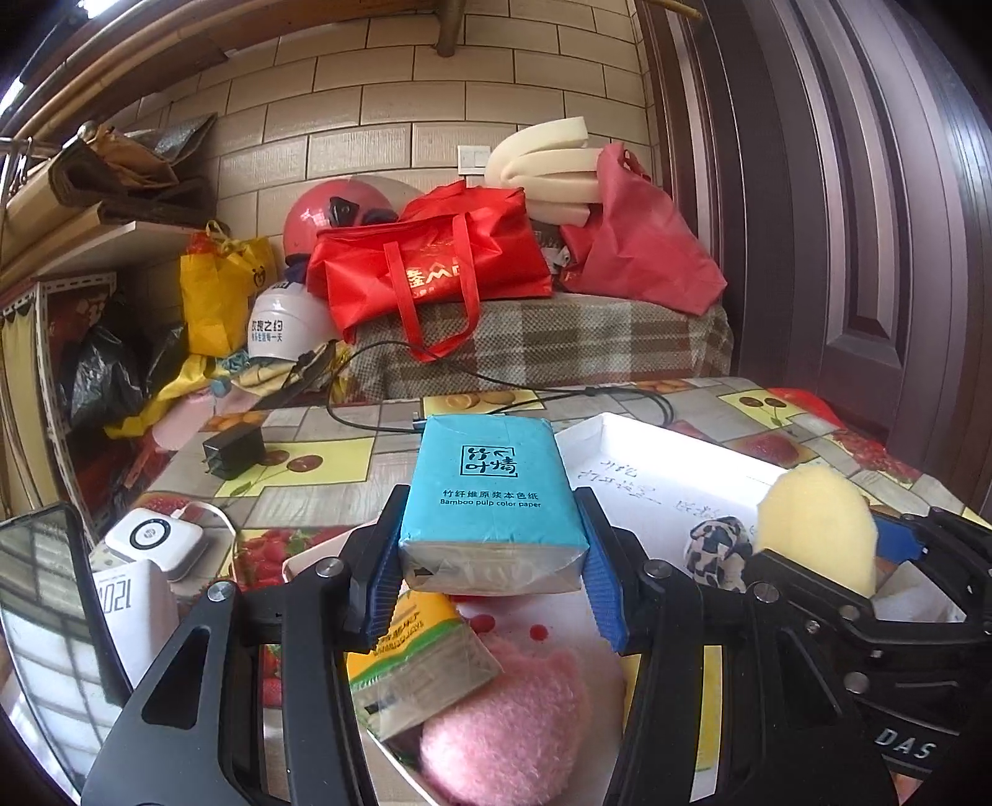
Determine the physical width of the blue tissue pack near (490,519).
about 0.046 meters

